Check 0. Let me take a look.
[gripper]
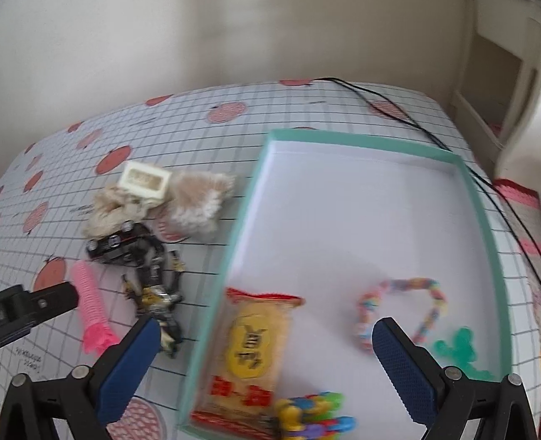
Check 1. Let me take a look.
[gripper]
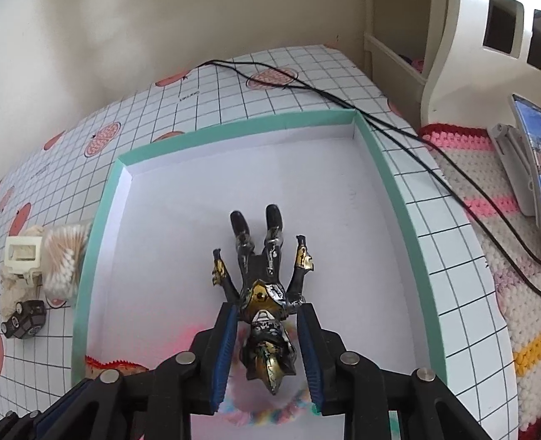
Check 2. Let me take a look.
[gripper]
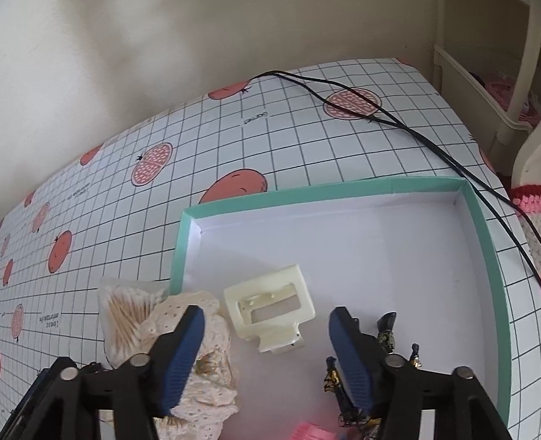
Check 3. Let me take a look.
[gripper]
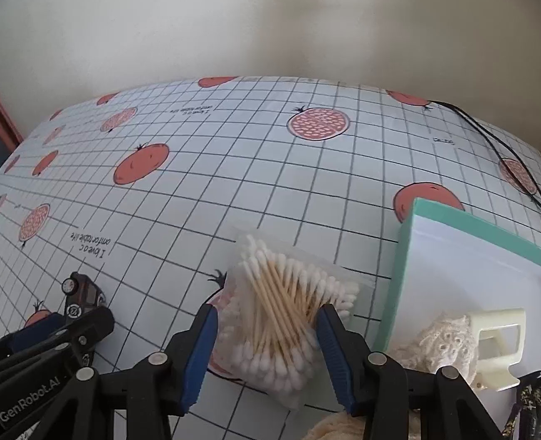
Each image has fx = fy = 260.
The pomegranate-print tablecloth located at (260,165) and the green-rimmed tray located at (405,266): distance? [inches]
About 6.0 inches.
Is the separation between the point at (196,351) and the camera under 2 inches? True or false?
False
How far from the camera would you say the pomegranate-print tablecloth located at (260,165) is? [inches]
Around 8.9 inches.
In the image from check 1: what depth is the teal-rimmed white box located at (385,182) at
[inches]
Maybe 6.7 inches.
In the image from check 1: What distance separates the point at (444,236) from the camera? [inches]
About 6.4 inches from the camera.
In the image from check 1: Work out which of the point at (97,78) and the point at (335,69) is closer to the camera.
It's the point at (335,69).
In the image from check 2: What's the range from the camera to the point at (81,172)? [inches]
14.8 inches, roughly.
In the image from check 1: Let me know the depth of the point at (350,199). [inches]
The depth is 7.3 inches.
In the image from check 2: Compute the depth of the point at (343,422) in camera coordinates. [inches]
4.2 inches or so.
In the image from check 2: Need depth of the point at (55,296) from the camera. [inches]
About 9.8 inches from the camera.
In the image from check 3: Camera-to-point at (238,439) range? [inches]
Depth: 4.0 inches.
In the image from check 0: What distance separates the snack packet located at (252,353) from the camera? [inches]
The depth is 5.6 inches.
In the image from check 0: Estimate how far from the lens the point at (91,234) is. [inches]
Looks like 8.5 inches.
